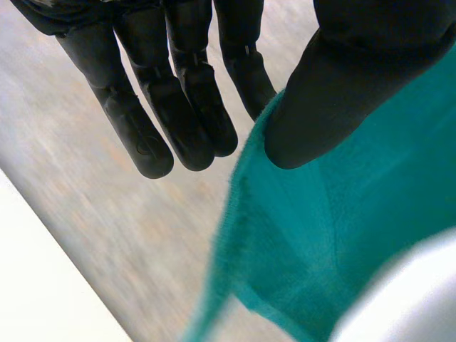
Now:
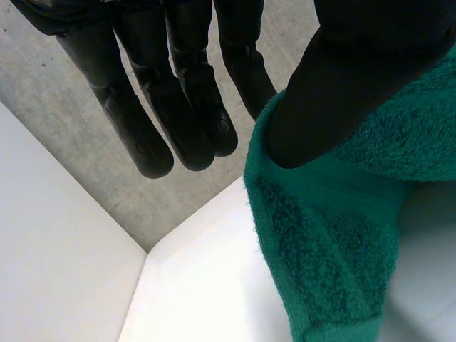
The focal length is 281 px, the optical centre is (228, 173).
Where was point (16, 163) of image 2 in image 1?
out of view
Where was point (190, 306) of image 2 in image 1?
out of view
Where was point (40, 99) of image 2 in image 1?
[121, 275]
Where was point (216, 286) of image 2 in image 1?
out of view
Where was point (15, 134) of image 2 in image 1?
[94, 320]
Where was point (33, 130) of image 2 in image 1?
[111, 309]
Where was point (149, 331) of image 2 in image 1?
out of view
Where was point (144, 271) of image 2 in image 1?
out of view
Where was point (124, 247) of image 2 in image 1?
out of view
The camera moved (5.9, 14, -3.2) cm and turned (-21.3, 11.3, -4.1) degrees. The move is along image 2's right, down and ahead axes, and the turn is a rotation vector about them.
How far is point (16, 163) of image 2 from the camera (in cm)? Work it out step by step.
In image 1: out of view, so can't triangulate
Estimated depth ≈ 51.5 cm
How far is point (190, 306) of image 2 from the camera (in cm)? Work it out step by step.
In image 1: out of view, so can't triangulate
Estimated depth ≈ 36.8 cm
